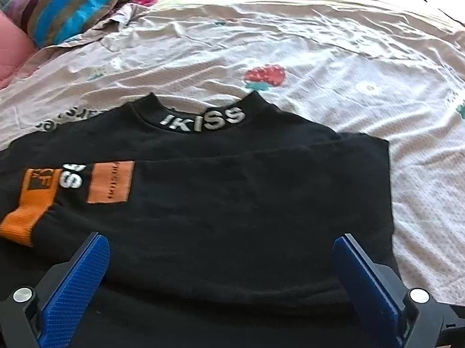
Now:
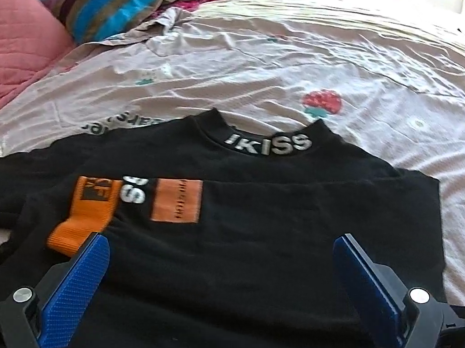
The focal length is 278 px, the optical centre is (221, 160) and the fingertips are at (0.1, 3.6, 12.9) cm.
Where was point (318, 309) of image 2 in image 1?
[244, 281]
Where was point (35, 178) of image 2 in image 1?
out of view
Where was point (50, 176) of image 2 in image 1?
[6, 174]
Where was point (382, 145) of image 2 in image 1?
[325, 111]
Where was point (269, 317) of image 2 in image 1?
[198, 291]
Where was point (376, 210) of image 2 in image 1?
[311, 175]
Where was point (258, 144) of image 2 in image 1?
[191, 122]
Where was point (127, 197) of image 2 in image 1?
[65, 183]
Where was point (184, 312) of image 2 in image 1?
[108, 287]
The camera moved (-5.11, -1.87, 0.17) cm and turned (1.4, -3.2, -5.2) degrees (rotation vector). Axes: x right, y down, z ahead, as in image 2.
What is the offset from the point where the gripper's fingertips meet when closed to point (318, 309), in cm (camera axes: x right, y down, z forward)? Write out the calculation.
Same point in image 1: (244, 281)
Lens distortion: too large to triangulate
Depth ≈ 16.3 cm
Right of the camera ≈ 6.7 cm
Down from the camera ≈ 10.3 cm
Offset = (right, down, depth) − fingertips = (6.7, 10.3, 16.3) − (0.1, 3.6, 12.9) = (6.6, 6.7, 3.4) cm
Between the fingers? no
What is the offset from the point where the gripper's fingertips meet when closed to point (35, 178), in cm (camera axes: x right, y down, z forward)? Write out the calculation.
Same point in image 1: out of view, so can't triangulate
Depth ≈ 27.6 cm
Right of the camera ≈ -22.0 cm
Down from the camera ≈ 2.1 cm
Offset = (right, down, depth) − fingertips = (-22.0, 2.1, 27.6) − (0.1, 3.6, 12.9) = (-22.1, -1.5, 14.7) cm
Between the fingers? no
